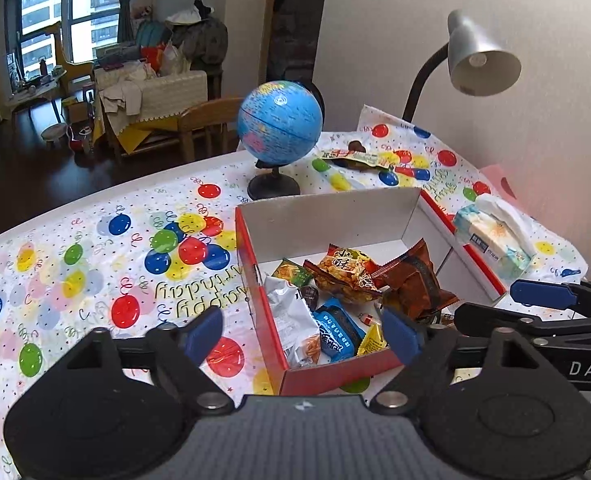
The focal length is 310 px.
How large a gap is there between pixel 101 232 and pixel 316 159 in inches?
17.41

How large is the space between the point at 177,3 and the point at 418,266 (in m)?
3.254

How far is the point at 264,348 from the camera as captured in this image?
30.7 centimetres

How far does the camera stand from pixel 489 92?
0.449 m

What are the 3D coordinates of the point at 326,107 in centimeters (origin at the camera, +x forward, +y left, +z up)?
(117.2, -12.6, 54.7)

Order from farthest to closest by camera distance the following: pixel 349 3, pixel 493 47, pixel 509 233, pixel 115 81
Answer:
pixel 115 81, pixel 349 3, pixel 509 233, pixel 493 47

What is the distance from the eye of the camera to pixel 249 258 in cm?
31.6

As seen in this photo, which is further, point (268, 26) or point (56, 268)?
point (268, 26)

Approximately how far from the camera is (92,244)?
42.3 centimetres

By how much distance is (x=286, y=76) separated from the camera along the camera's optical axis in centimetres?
308.2

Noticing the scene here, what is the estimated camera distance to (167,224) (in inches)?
18.68

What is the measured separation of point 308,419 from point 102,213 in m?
0.557

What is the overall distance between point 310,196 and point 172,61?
1.901 meters

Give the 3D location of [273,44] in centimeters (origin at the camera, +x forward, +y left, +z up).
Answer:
(325.5, 28.6, 243.8)

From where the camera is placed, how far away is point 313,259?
45.3cm

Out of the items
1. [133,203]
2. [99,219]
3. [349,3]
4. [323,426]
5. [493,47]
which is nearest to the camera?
[323,426]

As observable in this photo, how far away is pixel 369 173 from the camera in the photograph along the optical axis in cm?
64.3

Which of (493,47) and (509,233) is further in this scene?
(509,233)

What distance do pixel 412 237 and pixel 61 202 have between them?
6.791 ft

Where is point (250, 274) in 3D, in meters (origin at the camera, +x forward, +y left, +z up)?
(0.325, 0.048, -0.037)

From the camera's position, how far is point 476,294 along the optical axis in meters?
0.348

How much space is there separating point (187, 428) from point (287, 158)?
447 mm

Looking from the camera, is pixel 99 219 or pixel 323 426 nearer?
pixel 323 426
